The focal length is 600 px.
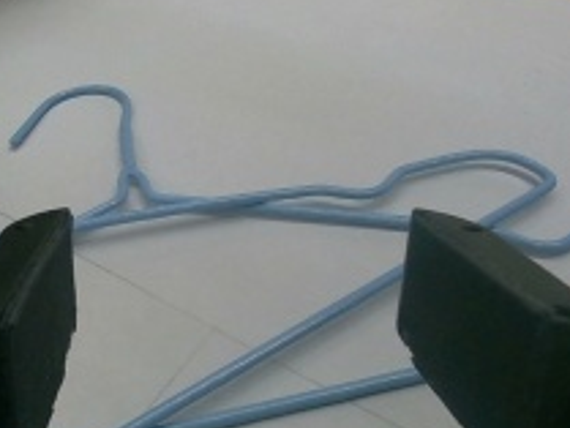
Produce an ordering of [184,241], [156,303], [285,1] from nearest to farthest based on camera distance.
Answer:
[156,303]
[184,241]
[285,1]

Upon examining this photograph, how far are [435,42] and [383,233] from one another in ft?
0.49

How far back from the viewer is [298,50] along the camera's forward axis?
1.085 ft

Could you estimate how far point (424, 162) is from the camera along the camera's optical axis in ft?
0.85

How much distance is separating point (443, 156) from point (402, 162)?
0.02 m

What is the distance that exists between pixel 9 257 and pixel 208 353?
120 millimetres

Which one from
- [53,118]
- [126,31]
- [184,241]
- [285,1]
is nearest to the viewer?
[184,241]

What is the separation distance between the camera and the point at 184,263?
217 millimetres

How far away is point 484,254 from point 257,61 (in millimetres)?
252

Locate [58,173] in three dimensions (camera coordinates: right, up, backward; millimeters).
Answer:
(-101, 18, -252)

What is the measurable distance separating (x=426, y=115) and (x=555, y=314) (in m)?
0.22

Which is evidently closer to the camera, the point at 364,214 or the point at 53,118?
the point at 364,214

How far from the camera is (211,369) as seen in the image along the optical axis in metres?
0.19

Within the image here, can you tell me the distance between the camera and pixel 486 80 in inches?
12.13

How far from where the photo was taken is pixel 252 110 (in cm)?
28.8

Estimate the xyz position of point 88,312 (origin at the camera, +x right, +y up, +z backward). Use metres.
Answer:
(-0.068, -0.034, -0.199)

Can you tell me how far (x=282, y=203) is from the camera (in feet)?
0.79

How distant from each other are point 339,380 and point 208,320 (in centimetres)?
4.7

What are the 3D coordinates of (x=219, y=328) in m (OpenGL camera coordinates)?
(-0.022, -0.038, -0.197)

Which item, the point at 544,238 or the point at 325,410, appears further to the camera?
the point at 544,238

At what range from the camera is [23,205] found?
237 millimetres

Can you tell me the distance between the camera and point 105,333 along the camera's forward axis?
0.19 m

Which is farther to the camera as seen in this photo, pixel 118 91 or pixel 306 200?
pixel 118 91
